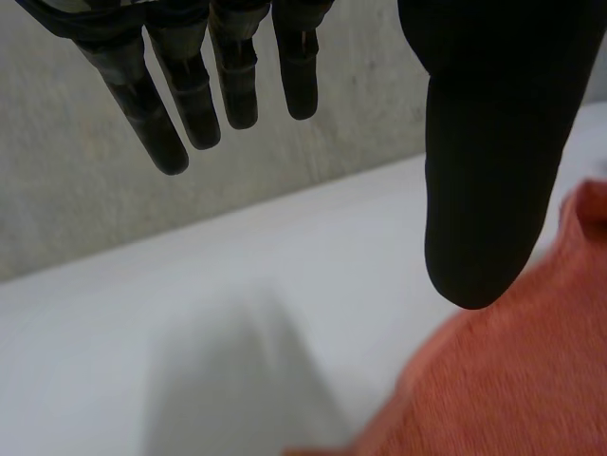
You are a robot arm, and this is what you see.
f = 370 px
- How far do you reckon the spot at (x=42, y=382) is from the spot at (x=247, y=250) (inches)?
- 8.4 in
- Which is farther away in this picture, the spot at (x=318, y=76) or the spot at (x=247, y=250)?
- the spot at (x=318, y=76)
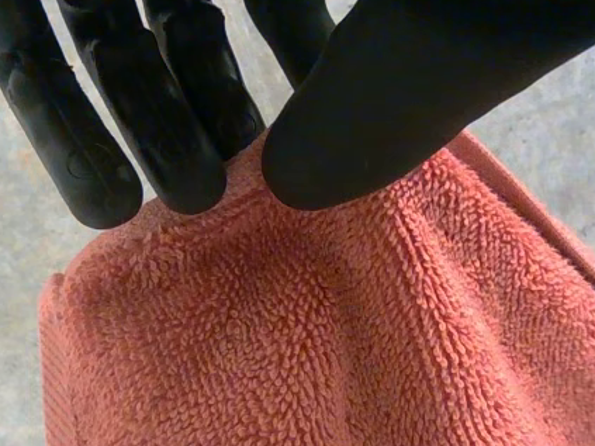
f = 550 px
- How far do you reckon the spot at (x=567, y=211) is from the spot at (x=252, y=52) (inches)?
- 20.4 in
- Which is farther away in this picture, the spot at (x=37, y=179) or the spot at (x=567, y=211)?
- the spot at (x=567, y=211)
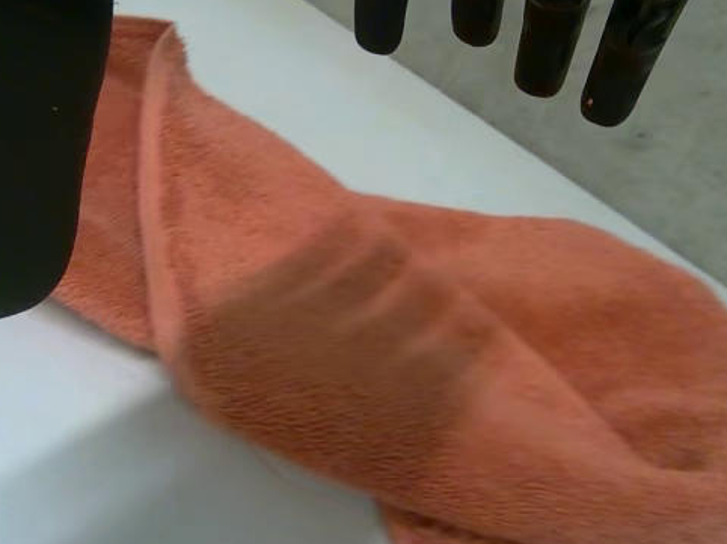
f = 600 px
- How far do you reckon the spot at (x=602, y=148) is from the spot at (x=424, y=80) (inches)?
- 8.5 in
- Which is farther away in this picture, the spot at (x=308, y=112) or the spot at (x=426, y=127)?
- the spot at (x=426, y=127)
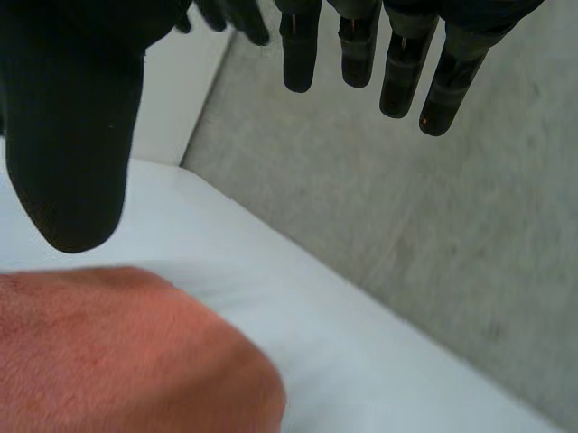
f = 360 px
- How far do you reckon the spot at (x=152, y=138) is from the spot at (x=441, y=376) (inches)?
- 29.3 in
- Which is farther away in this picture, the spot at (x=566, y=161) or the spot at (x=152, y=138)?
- the spot at (x=152, y=138)
